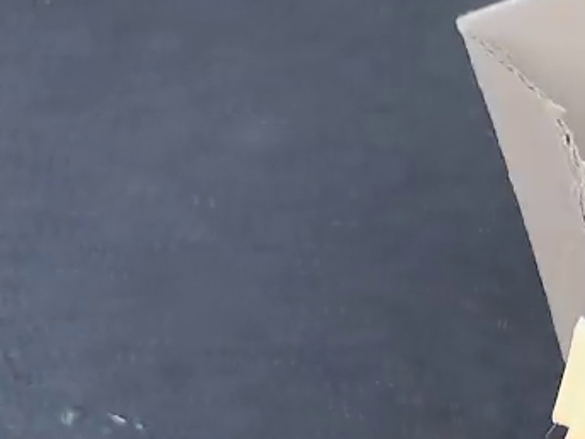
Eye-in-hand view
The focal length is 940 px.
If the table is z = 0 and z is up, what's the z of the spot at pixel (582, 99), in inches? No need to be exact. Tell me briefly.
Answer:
The spot at pixel (582, 99) is 6 in above the table.
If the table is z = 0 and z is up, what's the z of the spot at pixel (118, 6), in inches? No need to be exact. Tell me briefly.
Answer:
The spot at pixel (118, 6) is 0 in above the table.
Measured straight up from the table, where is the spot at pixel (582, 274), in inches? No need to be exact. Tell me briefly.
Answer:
Relative to the table, the height of the spot at pixel (582, 274) is 5 in.
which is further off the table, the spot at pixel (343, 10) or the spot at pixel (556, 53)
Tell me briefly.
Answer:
The one that's higher is the spot at pixel (556, 53).
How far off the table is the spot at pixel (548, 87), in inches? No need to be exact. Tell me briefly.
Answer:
Measured up from the table, the spot at pixel (548, 87) is at 6 in.
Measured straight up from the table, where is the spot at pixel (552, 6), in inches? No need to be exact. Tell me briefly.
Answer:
Measured up from the table, the spot at pixel (552, 6) is at 6 in.
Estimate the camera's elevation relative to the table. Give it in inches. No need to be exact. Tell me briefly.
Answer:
The camera is 12 in above the table.
